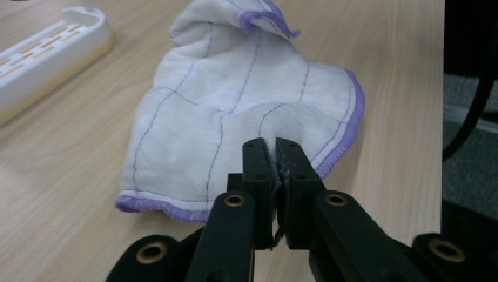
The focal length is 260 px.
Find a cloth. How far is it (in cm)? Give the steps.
Position in the image: (239, 91)
Edges: (145, 95), (352, 140)
Apparent size = √((352 − 145)² + (140 − 95)²) = 212 px
Actual size ≈ 14.2 cm
Depth = focal length × actual size / apparent size = 260 × 14.2 / 212 = 17.4 cm
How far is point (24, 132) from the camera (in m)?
0.195
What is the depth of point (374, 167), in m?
0.177
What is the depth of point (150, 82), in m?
0.231
